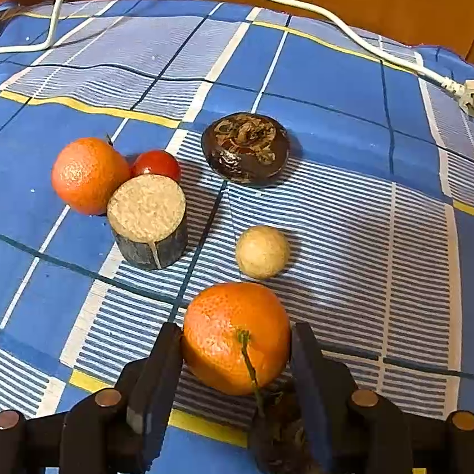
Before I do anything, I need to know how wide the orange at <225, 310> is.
about 3.5 cm
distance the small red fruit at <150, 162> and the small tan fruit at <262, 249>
about 6.8 cm
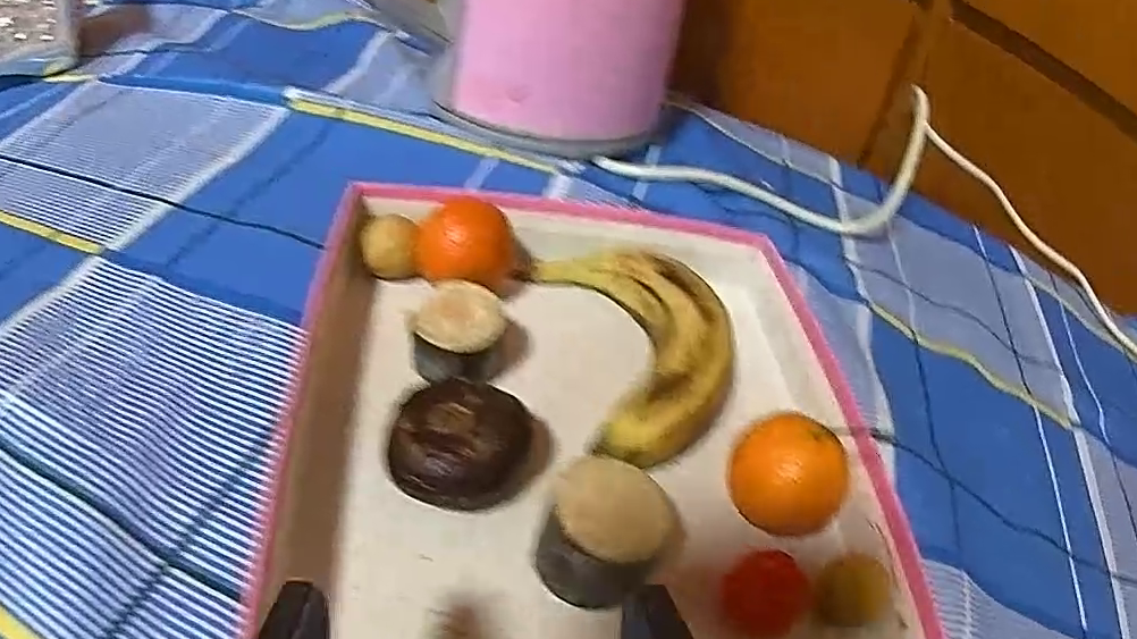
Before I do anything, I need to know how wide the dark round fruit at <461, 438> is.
about 4.0 cm
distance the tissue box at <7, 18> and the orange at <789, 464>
about 56.6 cm
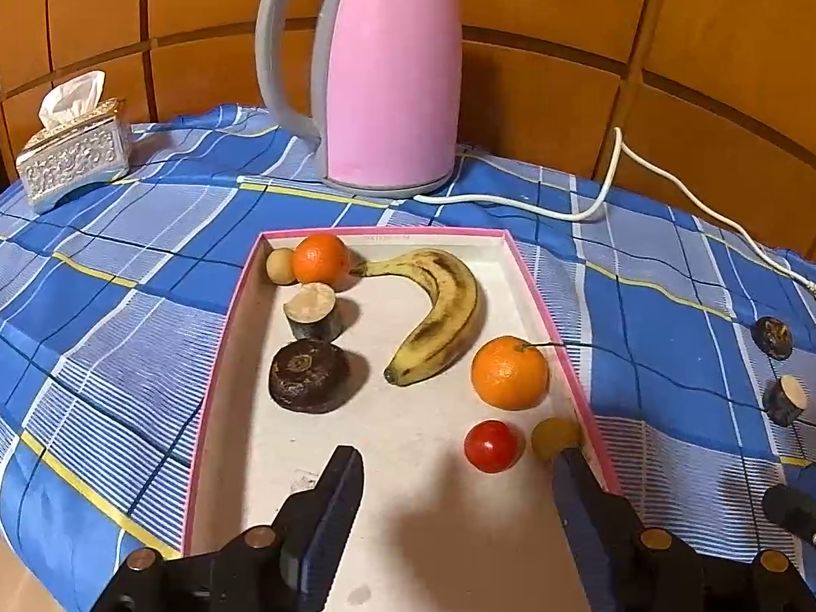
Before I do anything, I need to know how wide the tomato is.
about 2.6 cm
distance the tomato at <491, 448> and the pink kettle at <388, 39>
about 31.1 cm
